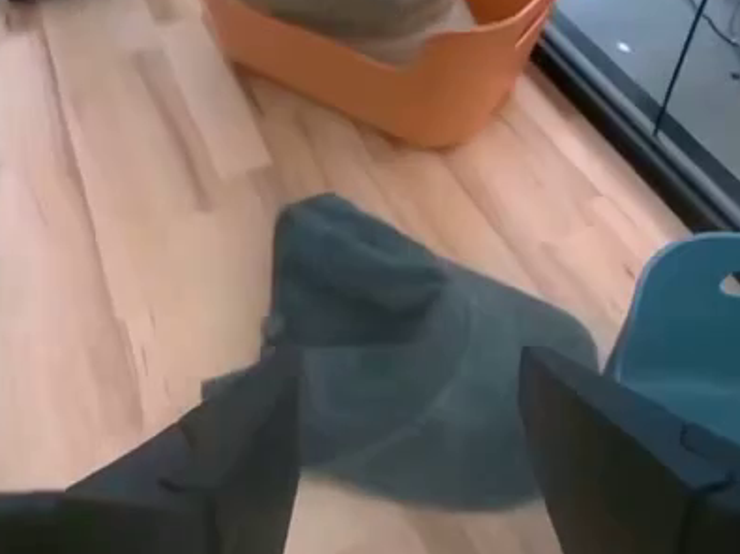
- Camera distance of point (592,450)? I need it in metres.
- Depth: 0.081 metres.
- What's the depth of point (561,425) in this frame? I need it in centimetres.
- Maybe 9.0 centimetres.
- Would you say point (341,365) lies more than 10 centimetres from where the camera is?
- Yes
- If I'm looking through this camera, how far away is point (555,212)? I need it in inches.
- It's about 17.3 inches away.
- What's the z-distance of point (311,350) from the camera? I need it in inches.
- Approximately 12.9 inches.
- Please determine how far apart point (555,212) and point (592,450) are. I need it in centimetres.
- 38.1 centimetres
